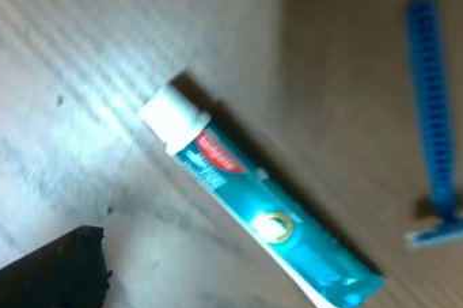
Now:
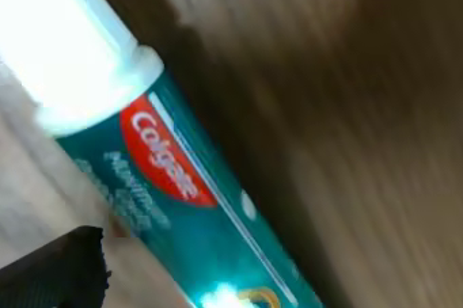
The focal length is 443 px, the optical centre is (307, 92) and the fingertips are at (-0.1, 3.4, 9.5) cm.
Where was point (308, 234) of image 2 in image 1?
[305, 189]
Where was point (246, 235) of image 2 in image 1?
[262, 186]
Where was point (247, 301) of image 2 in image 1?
[271, 218]
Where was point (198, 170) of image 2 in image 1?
[232, 157]
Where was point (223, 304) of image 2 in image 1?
[261, 223]
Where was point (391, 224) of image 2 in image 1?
[348, 177]
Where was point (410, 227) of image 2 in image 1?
[360, 178]
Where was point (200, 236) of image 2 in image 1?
[241, 188]
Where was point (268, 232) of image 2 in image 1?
[278, 187]
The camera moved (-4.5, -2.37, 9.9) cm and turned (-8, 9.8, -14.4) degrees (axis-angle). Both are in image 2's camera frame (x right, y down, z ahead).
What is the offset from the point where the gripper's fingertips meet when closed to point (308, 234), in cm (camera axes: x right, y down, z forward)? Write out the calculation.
In image 1: (305, 189)
Lens distortion: small
Without the rotation = (305, 189) rotated by (8, -9.8, 14.4) degrees = (213, 114)
Parallax in y = 114 - 234 = -120 px
Pixels from centre = 114 - 92 = 22 px
Depth = (focal length * move down - pixels from centre * move ahead) / parallax = (443 * (-2.37) - 22 * 9.9) / (-120) = (-1049.91 - 217.8) / (-120) = -1267.71 / (-120) = 10.6 cm
Right of the camera = (x - centre x) * depth / focal length = (308 - 307) * 10.6 / 443 = 0.0 cm
Down from the camera = (y - centre y) * depth / focal length = (234 - 92) * 10.6 / 443 = 3.4 cm
From the fingertips = (right, down, depth) - fingertips = (0.0, 3.4, 10.6) - (-0.1, 3.4, 9.5) = (0.1, 0.0, 1.1) cm
Would closing now pinch that exact spot? maybe
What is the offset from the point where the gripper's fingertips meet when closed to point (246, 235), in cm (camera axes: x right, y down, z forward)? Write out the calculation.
In image 1: (262, 186)
Lens distortion: small
Without the rotation = (262, 186) rotated by (8, -9.8, 14.4) degrees = (171, 102)
Parallax in y = 102 - 235 = -133 px
Pixels from centre = 102 - 92 = 10 px
Depth = (focal length * move down - pixels from centre * move ahead) / parallax = (443 * (-2.37) - 10 * 9.9) / (-133) = (-1049.91 - 99) / (-133) = -1148.91 / (-133) = 8.6 cm
Right of the camera = (x - centre x) * depth / focal length = (246 - 307) * 8.6 / 443 = -1.2 cm
Down from the camera = (y - centre y) * depth / focal length = (235 - 92) * 8.6 / 443 = 2.8 cm
From the fingertips = (right, down, depth) - fingertips = (-1.2, 2.8, 8.6) - (-0.1, 3.4, 9.5) = (-1.1, -0.6, -0.9) cm
Would closing now pinch that exact spot? yes
